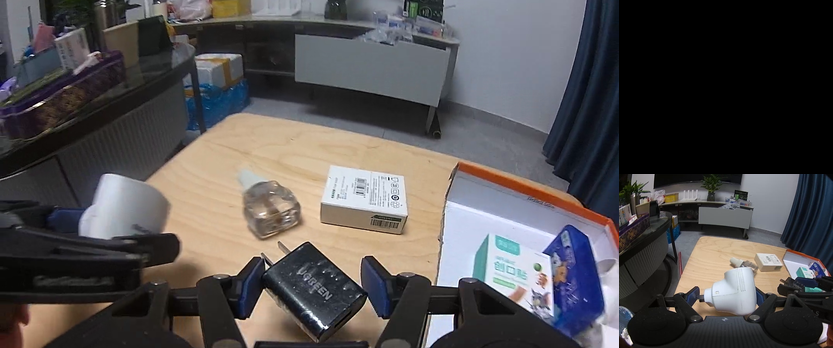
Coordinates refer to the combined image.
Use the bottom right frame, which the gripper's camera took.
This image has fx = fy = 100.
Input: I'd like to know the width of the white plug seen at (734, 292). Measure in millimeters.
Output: 62 mm
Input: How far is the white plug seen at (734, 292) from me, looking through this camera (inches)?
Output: 4.2 in
